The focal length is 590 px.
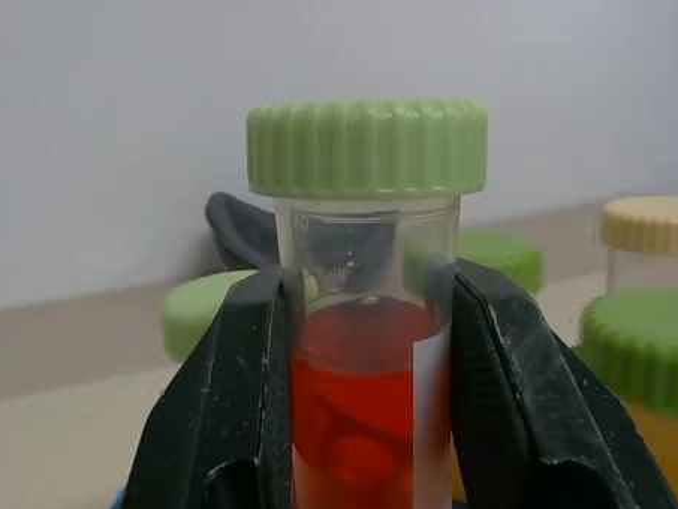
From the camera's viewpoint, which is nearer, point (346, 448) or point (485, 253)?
point (346, 448)

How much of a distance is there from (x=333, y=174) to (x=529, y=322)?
0.030 metres

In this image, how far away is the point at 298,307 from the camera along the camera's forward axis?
83 millimetres

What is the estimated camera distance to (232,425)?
61 millimetres

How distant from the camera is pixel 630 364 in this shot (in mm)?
110

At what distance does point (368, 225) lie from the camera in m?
0.077

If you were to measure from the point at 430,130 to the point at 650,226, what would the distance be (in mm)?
145

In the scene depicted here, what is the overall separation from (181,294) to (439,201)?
0.087m

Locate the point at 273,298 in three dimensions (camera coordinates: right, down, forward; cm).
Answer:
(-0.9, 0.6, 8.3)

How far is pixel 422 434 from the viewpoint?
0.082 meters

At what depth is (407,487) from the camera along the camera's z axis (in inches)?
3.29

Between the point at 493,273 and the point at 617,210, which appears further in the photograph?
the point at 617,210

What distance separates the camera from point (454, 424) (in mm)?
85

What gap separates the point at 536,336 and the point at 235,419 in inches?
1.40

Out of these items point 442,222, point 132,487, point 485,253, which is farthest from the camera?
point 485,253

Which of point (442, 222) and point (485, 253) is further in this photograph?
point (485, 253)

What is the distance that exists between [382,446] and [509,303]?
0.084ft

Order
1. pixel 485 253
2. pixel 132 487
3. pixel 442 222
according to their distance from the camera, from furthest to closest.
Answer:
pixel 485 253, pixel 442 222, pixel 132 487

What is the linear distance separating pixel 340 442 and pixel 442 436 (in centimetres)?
1.5

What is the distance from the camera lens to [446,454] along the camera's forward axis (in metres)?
0.088

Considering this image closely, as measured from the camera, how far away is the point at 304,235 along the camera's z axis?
80 mm

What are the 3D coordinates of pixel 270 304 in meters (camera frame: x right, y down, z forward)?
(-0.009, 0.007, 0.082)

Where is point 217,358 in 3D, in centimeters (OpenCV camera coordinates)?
(-1.5, 1.2, 7.1)
